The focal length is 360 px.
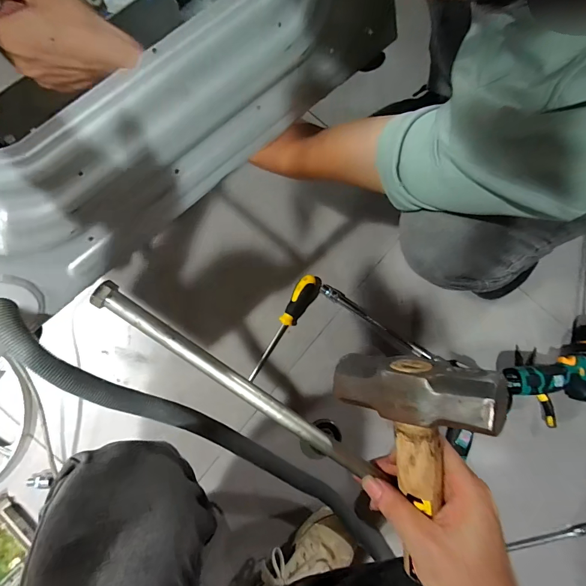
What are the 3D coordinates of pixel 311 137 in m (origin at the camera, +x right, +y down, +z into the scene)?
(0.022, -0.191, 0.437)

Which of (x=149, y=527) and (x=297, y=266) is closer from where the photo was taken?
(x=149, y=527)

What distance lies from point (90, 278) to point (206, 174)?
16.7 centimetres

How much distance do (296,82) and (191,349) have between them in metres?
0.319

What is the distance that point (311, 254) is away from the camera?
2.273 feet

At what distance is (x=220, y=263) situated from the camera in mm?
684

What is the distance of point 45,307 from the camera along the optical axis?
14.14 inches

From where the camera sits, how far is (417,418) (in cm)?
23.6

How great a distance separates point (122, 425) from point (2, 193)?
49.2 cm

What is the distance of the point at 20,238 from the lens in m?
0.296

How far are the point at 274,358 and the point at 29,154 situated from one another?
498 mm

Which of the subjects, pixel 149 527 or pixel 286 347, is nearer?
pixel 149 527

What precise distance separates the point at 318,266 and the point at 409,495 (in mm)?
483

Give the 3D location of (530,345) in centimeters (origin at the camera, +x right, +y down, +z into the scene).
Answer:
(47.1, 10.4, 70.6)

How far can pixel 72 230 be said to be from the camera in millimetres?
319

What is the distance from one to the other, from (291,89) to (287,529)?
69.6 cm

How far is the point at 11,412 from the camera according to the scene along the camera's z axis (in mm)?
630

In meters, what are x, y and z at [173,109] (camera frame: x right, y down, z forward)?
(-0.104, -0.160, 0.310)

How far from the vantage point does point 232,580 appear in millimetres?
610

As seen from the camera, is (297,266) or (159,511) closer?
(159,511)

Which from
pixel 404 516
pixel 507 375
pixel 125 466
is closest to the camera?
pixel 404 516

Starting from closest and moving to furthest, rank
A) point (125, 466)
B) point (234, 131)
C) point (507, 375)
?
point (125, 466)
point (234, 131)
point (507, 375)

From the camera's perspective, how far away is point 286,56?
34.3 cm
